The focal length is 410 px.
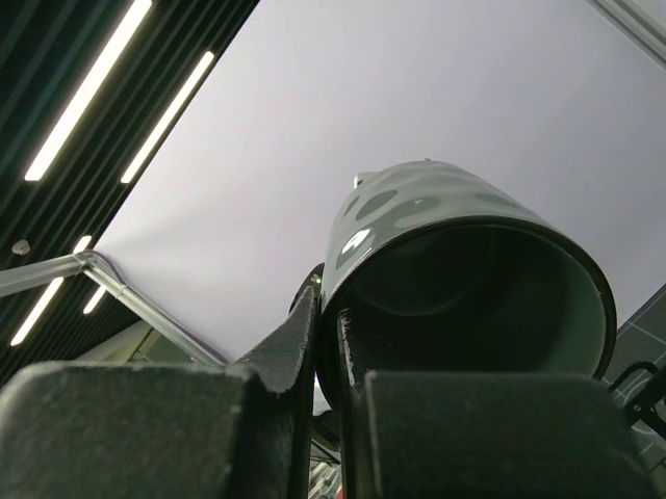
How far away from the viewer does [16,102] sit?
1.45m

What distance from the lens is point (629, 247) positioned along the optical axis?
30.75 inches

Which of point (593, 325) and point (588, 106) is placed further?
point (588, 106)

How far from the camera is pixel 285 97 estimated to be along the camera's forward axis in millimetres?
770

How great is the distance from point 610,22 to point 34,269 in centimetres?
108.9

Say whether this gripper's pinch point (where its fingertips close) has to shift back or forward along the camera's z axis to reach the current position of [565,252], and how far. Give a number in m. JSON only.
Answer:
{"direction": "back", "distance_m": 0.028}

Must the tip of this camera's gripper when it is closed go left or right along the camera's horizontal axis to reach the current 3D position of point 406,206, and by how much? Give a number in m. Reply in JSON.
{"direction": "right", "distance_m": 0.027}

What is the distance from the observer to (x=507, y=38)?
0.74 m

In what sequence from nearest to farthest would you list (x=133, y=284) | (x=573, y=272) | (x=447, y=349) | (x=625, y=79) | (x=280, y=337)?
(x=280, y=337) < (x=573, y=272) < (x=447, y=349) < (x=625, y=79) < (x=133, y=284)

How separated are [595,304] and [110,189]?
2402 millimetres

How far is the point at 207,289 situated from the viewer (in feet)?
2.83

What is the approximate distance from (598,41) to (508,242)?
2.540 feet

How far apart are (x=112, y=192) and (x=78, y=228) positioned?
25.0 cm

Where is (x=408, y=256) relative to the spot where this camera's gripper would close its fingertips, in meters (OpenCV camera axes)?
(0.038, -0.015, 0.045)

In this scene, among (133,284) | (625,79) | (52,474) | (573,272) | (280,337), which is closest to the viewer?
(52,474)

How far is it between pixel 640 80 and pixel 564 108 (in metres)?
0.13

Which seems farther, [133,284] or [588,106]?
[133,284]

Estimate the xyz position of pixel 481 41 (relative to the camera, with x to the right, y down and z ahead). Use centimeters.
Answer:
(27.0, -38.4, 74.4)

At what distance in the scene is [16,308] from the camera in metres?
2.15

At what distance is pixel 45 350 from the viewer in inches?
101.51

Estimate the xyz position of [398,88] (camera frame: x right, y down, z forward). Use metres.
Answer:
(0.117, -0.295, 0.748)

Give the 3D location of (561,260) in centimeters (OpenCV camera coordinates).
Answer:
(7.8, 0.4, 13.9)

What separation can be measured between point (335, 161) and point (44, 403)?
766mm

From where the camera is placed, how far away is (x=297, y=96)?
30.23 inches

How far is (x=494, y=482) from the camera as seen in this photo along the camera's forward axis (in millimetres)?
29

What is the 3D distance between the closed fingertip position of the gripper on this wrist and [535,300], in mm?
85

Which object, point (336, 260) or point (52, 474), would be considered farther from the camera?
point (336, 260)
